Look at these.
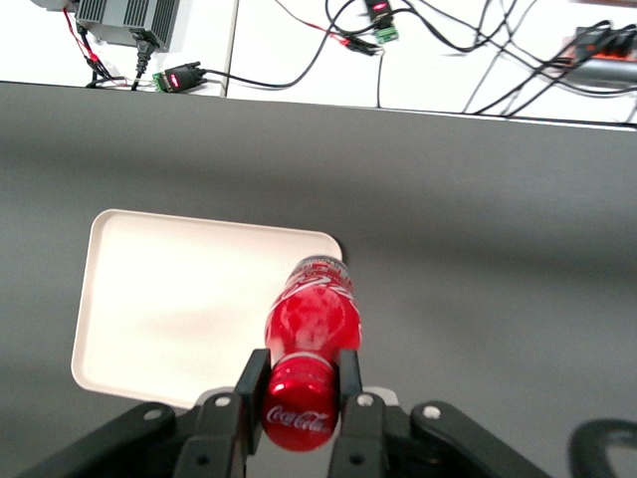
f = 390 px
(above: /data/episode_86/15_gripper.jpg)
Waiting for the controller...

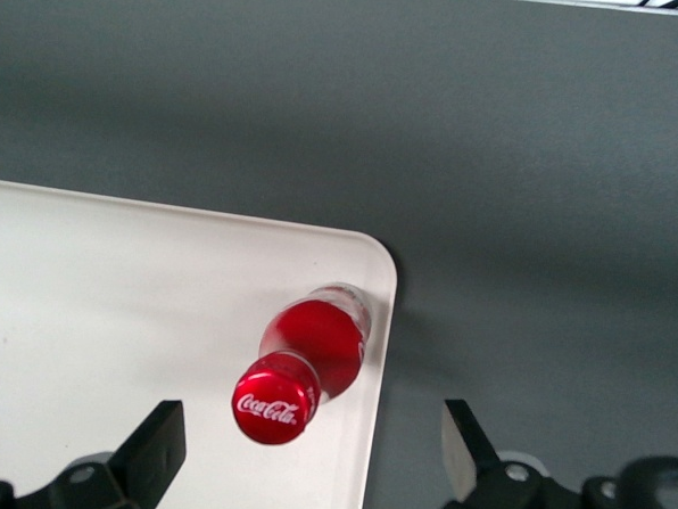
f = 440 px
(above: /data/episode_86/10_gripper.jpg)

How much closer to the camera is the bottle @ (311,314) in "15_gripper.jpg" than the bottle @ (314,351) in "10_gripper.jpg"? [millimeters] 31 mm
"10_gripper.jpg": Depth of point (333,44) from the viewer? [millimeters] 325 mm
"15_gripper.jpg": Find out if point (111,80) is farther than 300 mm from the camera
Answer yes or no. Yes
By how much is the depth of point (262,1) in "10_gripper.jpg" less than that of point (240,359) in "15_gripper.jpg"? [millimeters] 200 mm
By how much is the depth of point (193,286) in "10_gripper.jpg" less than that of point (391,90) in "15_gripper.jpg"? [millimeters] 208 mm
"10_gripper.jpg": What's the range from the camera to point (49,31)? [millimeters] 341 mm
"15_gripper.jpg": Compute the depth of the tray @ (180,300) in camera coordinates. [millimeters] 541 mm
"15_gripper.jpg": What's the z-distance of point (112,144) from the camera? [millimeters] 570 mm
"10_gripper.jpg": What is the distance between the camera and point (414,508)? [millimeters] 323 mm
